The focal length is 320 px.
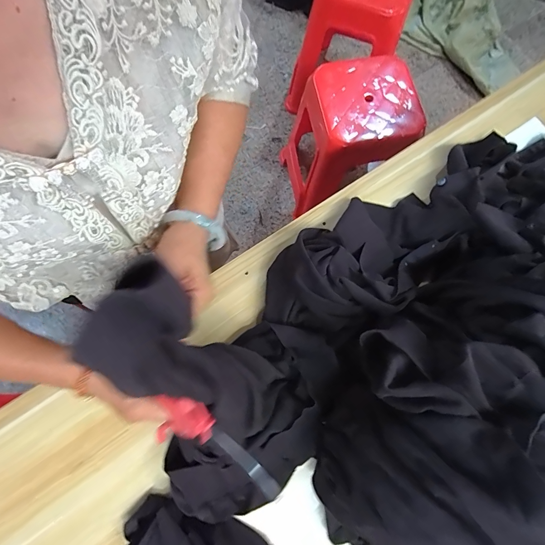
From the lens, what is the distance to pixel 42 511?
481mm

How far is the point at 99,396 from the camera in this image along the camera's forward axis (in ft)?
1.22

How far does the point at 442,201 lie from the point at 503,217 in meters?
0.10

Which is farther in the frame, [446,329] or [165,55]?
[446,329]

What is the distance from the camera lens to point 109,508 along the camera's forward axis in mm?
495

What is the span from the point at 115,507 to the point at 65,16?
0.61 meters

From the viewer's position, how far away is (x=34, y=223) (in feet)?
0.78

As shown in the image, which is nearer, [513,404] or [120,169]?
[120,169]

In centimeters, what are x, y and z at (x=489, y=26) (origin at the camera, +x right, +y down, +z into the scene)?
(102.8, -116.6, 151.8)

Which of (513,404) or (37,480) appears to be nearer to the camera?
(513,404)

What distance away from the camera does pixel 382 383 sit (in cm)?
36.9

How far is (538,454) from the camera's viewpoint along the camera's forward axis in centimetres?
30.3

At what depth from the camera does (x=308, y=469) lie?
1.708 feet

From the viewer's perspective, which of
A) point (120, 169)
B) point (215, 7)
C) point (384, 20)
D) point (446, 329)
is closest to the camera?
point (215, 7)

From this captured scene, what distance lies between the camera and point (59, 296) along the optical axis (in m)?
0.37

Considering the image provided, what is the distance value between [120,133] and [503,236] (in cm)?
55.4

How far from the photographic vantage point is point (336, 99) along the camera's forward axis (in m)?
0.98

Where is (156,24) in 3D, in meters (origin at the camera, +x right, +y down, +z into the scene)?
(-0.079, -0.168, 0.218)

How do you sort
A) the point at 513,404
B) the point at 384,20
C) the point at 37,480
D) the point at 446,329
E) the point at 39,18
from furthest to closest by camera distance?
the point at 384,20, the point at 37,480, the point at 446,329, the point at 513,404, the point at 39,18

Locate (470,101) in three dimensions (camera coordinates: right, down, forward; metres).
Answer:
(0.970, -0.839, 1.570)

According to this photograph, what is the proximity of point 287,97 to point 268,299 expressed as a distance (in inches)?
50.96

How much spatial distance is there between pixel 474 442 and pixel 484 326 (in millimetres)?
169

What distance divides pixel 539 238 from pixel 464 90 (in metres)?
1.49
